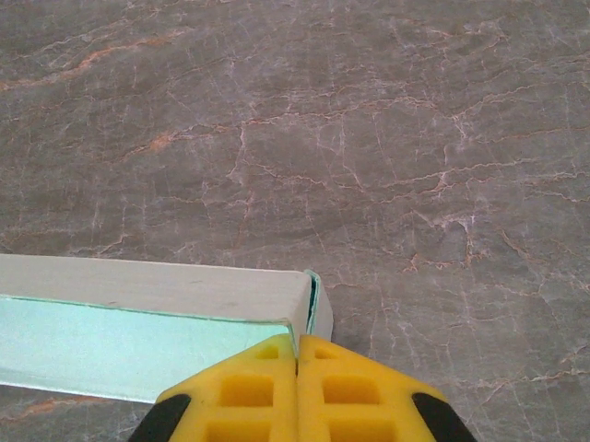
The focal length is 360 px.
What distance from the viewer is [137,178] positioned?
253mm

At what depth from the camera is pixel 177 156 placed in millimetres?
255

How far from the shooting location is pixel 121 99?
27.9 cm

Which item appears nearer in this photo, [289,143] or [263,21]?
[289,143]

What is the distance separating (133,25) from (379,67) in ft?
0.701

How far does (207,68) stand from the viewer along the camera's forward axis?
11.02 inches

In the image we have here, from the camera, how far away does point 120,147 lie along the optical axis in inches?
10.37

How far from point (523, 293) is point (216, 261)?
17.9cm

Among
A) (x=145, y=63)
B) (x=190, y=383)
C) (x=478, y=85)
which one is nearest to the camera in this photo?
(x=190, y=383)

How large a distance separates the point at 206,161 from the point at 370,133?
11.4cm

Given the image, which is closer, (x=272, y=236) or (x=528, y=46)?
(x=272, y=236)

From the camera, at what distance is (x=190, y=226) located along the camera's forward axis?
235 mm

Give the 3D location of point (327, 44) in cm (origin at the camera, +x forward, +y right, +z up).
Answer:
(27.5, 2.2, 13.3)

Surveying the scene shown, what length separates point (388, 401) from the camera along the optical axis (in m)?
0.062

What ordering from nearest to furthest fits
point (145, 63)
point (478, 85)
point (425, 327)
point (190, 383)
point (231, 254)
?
point (190, 383)
point (425, 327)
point (231, 254)
point (478, 85)
point (145, 63)

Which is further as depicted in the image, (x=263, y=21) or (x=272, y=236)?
(x=263, y=21)

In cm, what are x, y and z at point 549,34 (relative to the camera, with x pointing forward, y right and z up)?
(25.5, 17.9, 13.1)

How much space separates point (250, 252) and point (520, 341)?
0.519 ft

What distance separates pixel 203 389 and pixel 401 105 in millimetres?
231

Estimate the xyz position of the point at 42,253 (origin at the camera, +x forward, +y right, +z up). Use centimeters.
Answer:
(24.1, -17.3, -2.4)

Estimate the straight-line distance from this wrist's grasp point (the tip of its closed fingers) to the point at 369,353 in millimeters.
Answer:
117

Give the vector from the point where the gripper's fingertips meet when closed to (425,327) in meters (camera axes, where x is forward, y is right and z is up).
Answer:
(0.104, 0.069, -0.025)

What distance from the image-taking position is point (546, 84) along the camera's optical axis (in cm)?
24.1

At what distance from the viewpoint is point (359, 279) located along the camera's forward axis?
0.211 m

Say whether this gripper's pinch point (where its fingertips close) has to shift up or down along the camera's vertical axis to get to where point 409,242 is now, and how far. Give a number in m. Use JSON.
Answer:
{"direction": "up", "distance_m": 0.020}

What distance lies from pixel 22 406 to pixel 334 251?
0.665 feet

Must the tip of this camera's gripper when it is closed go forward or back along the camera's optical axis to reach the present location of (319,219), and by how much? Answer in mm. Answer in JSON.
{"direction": "forward", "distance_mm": 133}
